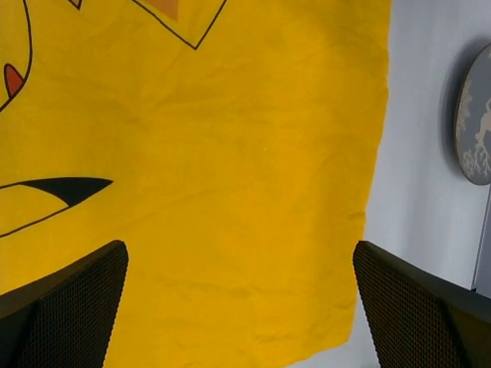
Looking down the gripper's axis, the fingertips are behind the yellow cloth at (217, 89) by 20.5 centimeters.
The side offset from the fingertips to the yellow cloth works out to 2.1 centimeters to the left.
